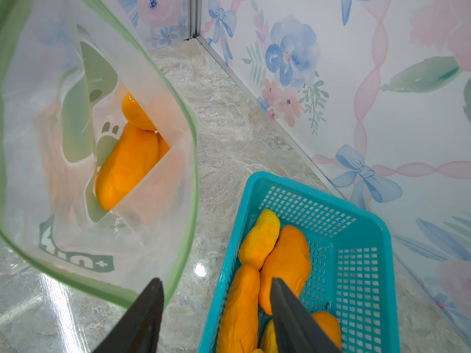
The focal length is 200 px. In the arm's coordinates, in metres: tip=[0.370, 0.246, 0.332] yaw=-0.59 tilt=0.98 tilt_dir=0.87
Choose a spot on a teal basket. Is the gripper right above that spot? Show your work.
Teal basket: at (349, 288)
Going straight down, the gripper lands at: (192, 292)
Error right in the image ≈ 0.293 m
Error up in the image ≈ 0.008 m
Image right, in the arm's axes = (cos(yaw), sin(yaw)) = (cos(-0.59), sin(-0.59)) = (0.831, -0.556)
Image up, in the arm's axes = (-sin(yaw), cos(yaw)) = (0.556, 0.831)
Move = error right × image right + error up × image up = 0.293 × (0.831, -0.556) + 0.008 × (0.556, 0.831) = (0.248, -0.156) m
Target = tip + move = (0.370, 0.246) + (0.248, -0.156) = (0.618, 0.090) m
Length of the move = √(0.248² + (-0.156)²) = 0.293 m
Lined up (within 0.02 m)? 0.293 ≥ 0.02, so no
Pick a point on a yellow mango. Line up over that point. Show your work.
Yellow mango: at (257, 246)
Going straight down, the gripper lands at: (192, 292)
Error right in the image ≈ 0.112 m
Error up in the image ≈ 0.072 m
Image right, in the arm's axes = (cos(yaw), sin(yaw)) = (cos(-0.59), sin(-0.59)) = (0.831, -0.556)
Image up, in the arm's axes = (-sin(yaw), cos(yaw)) = (0.556, 0.831)
Move = error right × image right + error up × image up = 0.112 × (0.831, -0.556) + 0.072 × (0.556, 0.831) = (0.133, -0.002) m
Target = tip + move = (0.370, 0.246) + (0.133, -0.002) = (0.503, 0.244) m
Length of the move = √(0.133² + (-0.002)²) = 0.133 m
Lined up before the move (within 0.02 m)? 0.133 ≥ 0.02, so no
